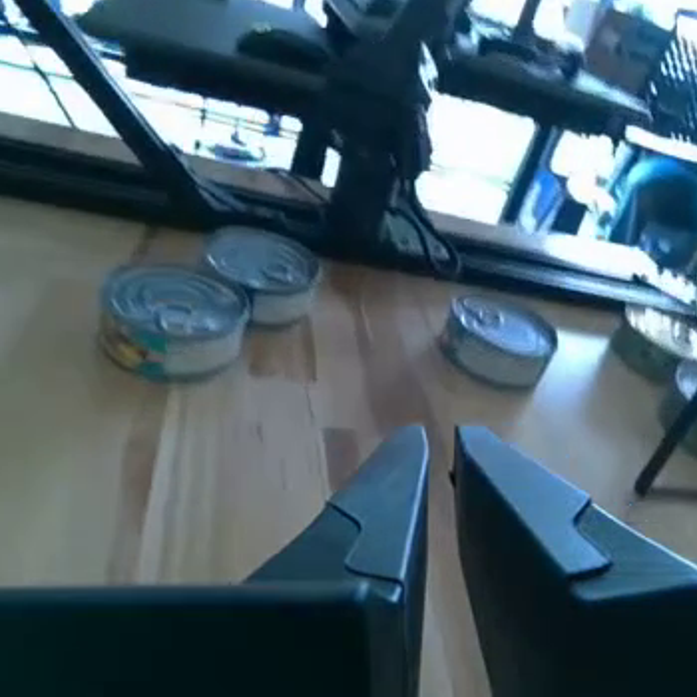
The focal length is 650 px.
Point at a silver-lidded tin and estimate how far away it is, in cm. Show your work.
Pixel: (496, 337)
Edges: (444, 325), (550, 360)
Apparent size = √((550 - 444)² + (360 - 325)²) = 112 px
True size ≈ 8.0 cm
Distance = focal length × true size / apparent size = 650 × 8.0 / 112 = 46.4 cm
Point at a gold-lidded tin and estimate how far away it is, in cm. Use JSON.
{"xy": [251, 257], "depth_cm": 45.4}
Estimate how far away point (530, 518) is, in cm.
7.1
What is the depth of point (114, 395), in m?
0.35
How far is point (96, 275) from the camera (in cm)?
43.7
